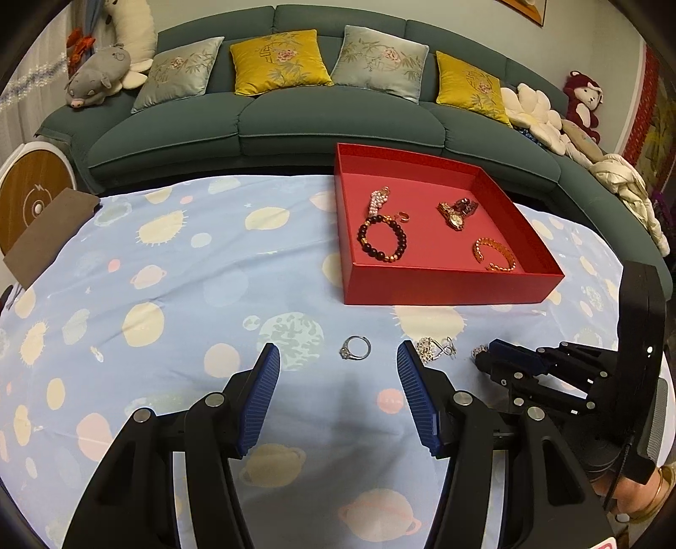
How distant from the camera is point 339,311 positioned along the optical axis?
213mm

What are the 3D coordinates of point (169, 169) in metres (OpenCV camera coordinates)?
(-0.634, -0.428, 0.755)

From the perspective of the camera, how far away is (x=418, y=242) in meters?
0.281

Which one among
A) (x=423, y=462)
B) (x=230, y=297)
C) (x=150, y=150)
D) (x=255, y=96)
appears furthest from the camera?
(x=255, y=96)

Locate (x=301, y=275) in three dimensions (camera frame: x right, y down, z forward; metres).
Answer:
(-0.034, -0.007, 0.234)

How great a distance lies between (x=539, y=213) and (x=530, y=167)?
0.687 metres

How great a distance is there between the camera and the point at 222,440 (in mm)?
62

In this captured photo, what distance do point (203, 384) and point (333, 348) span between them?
102mm

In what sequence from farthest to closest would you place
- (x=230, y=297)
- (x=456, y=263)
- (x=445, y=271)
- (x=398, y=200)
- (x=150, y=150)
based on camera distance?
1. (x=150, y=150)
2. (x=398, y=200)
3. (x=456, y=263)
4. (x=230, y=297)
5. (x=445, y=271)

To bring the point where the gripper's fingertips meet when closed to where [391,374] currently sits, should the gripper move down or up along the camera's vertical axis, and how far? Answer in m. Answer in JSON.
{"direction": "down", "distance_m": 0.032}

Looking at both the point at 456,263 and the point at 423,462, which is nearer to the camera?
the point at 423,462

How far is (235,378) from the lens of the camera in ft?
0.296

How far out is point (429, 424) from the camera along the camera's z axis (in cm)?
7.1

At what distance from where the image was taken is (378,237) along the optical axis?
27.7cm

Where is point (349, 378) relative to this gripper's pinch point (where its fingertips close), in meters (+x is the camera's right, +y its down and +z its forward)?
(0.007, 0.033, 0.048)

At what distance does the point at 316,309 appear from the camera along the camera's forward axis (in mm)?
213

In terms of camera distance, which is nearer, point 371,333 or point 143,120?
point 371,333

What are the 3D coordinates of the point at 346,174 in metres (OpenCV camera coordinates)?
(0.010, -0.161, 0.361)

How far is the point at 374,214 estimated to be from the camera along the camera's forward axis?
0.292m

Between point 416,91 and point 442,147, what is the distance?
16.56 inches

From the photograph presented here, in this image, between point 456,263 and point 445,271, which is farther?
point 456,263

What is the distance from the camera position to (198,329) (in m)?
0.189

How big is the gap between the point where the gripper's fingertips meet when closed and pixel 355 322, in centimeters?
8.0

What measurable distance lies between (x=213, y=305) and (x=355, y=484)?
0.577 ft

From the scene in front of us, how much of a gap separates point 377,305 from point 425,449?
0.123 m

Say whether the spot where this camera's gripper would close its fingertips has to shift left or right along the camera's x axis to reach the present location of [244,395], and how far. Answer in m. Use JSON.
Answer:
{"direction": "left", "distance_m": 0.032}
